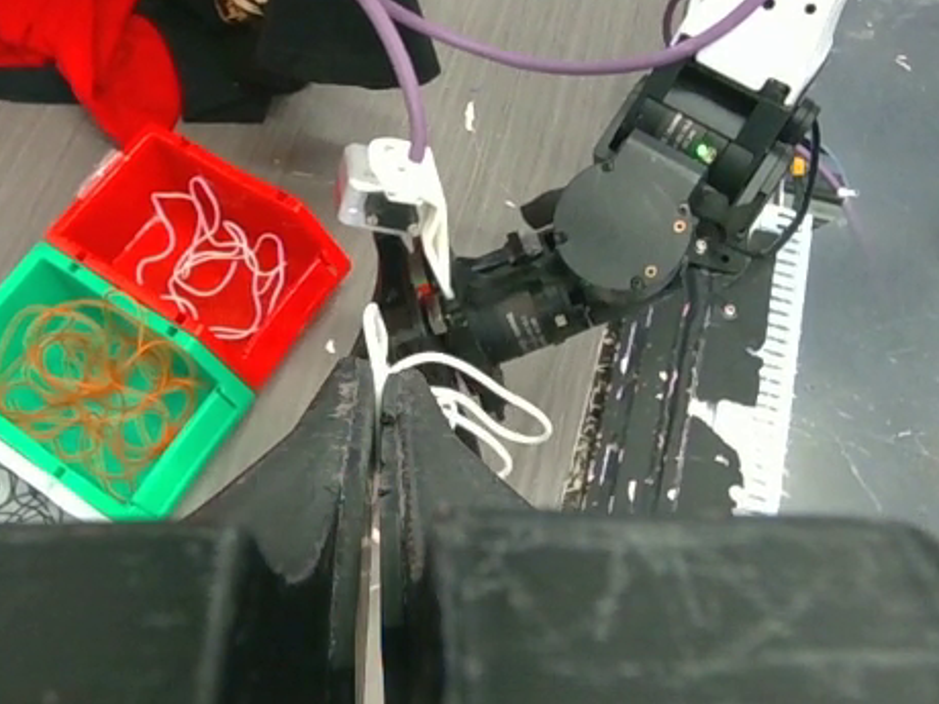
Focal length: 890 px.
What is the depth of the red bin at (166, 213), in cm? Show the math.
True size ≈ 18.9 cm
Edges: (100, 169), (311, 320)
Size in pixels = sqrt((311 - 100)^2 + (320 - 169)^2) = 259 px
Distance from the camera = focal length * true size / size in pixels = 890 * 18.9 / 259 = 64.9 cm
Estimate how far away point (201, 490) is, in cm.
61.8
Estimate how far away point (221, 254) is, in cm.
68.3
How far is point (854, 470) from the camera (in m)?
0.606
